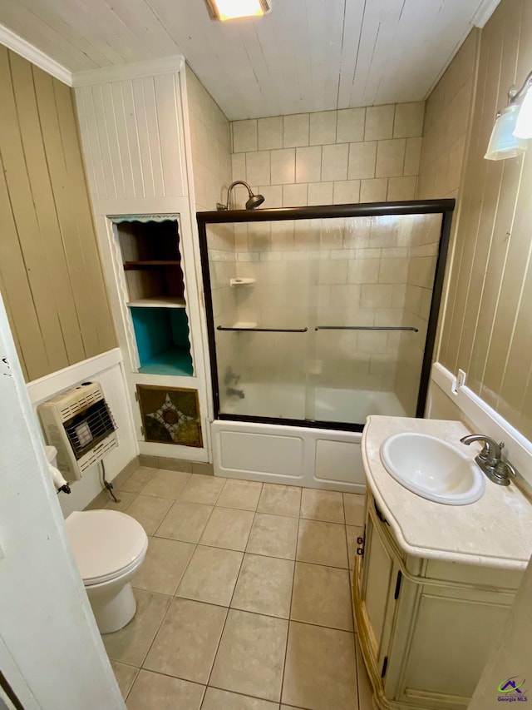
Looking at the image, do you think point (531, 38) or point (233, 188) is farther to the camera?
point (233, 188)

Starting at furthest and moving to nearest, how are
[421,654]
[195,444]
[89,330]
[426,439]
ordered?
[195,444]
[89,330]
[426,439]
[421,654]

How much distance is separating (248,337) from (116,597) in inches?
67.2

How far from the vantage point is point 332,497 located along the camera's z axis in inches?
78.3

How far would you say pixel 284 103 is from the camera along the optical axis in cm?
202

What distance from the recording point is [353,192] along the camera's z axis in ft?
7.43

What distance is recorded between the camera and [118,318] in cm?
199

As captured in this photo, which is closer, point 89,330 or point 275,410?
point 89,330

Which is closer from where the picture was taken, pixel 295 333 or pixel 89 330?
pixel 89 330

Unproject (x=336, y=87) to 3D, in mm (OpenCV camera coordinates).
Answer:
(443, -1684, 1828)

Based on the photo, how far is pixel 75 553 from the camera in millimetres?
1226

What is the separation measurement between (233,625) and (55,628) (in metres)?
0.90

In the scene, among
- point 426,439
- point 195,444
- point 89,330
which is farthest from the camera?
point 195,444

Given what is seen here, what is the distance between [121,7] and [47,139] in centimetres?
69

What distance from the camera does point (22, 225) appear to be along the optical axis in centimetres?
140

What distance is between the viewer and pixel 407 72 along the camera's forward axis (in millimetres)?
1687

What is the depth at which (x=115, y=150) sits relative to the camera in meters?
1.68

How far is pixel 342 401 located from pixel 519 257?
152 cm

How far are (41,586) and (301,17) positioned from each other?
220 centimetres

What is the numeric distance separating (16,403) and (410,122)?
107 inches

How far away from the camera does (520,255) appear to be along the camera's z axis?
1.03 metres

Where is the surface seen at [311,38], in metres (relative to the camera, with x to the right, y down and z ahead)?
(0.22, -1.54, 1.41)

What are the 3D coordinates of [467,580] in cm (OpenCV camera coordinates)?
(55, 61, 78)
